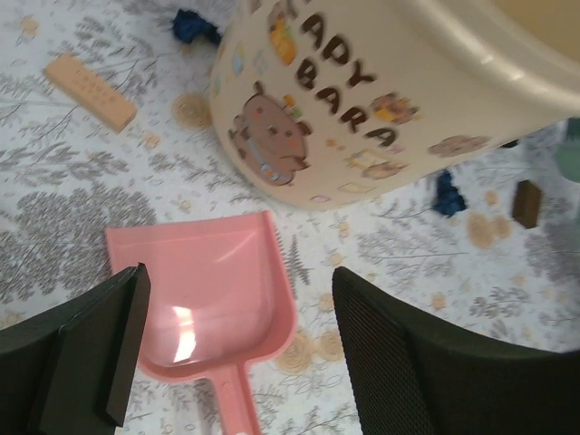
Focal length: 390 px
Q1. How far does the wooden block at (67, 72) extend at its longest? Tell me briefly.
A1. The length of the wooden block at (67, 72) is about 0.079 m.

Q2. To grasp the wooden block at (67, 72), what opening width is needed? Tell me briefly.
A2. For the wooden block at (67, 72), the width is 0.028 m.

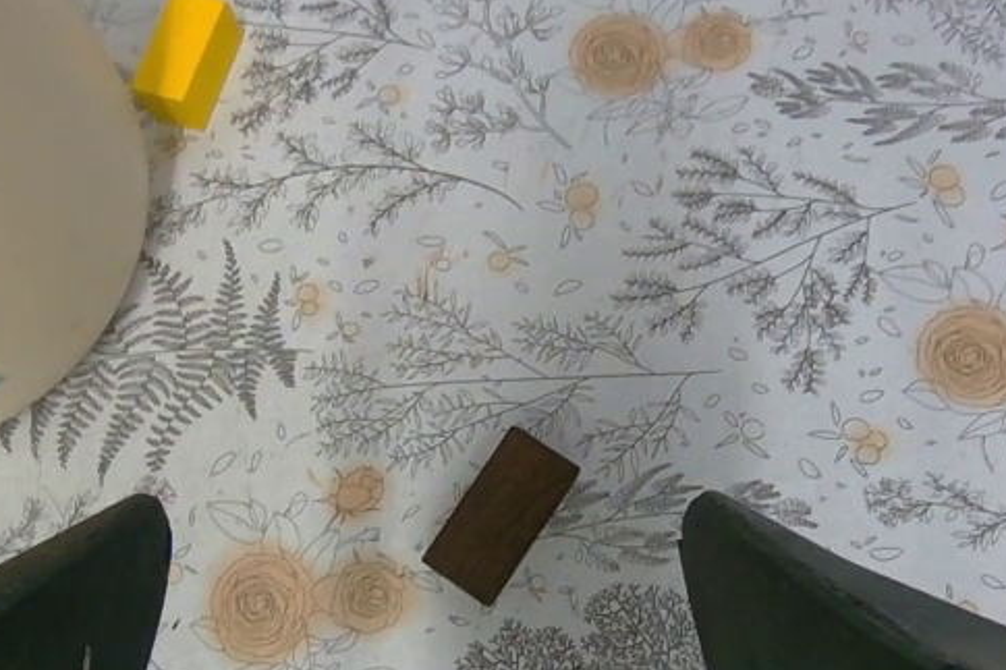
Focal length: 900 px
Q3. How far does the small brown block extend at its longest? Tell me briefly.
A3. The length of the small brown block is about 0.059 m.

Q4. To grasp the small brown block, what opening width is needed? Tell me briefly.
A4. For the small brown block, the width is 0.029 m.

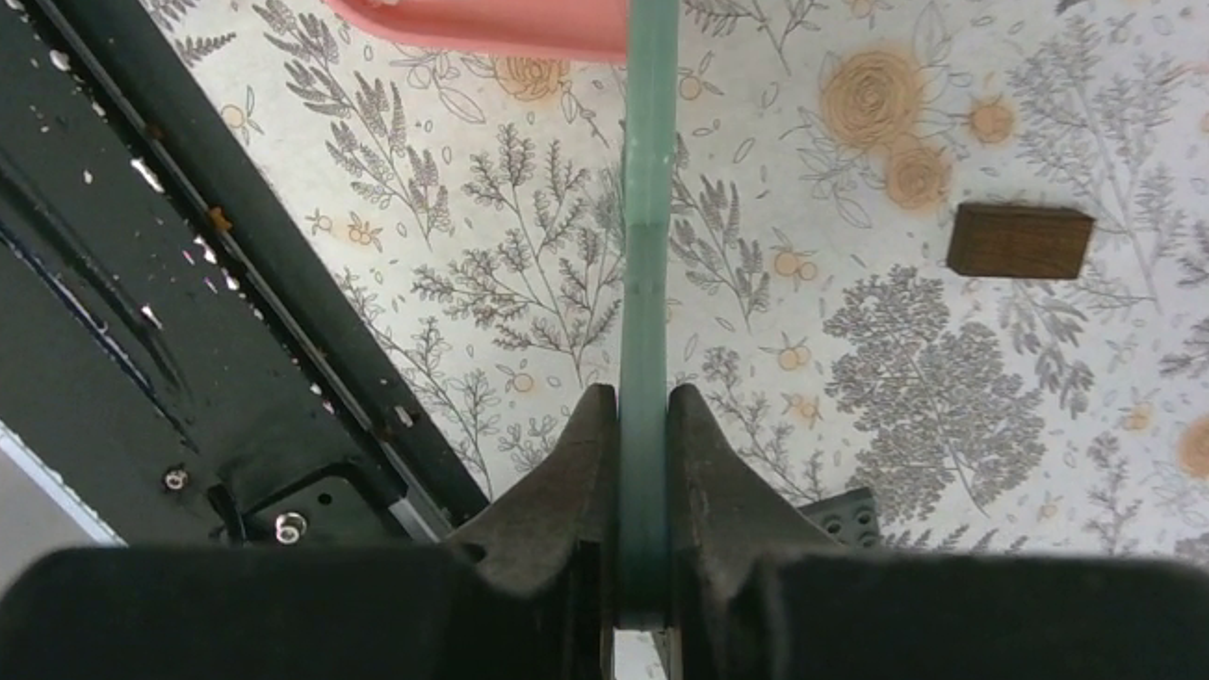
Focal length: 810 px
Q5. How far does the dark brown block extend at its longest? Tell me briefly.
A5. The length of the dark brown block is about 0.061 m.

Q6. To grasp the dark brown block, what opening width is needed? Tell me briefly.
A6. For the dark brown block, the width is 0.032 m.

